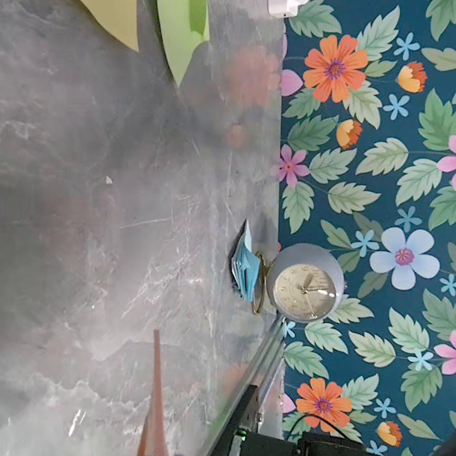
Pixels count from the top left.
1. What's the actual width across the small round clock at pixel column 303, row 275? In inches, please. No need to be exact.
Roughly 3in.
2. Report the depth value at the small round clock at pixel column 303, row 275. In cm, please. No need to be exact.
Roughly 50cm.
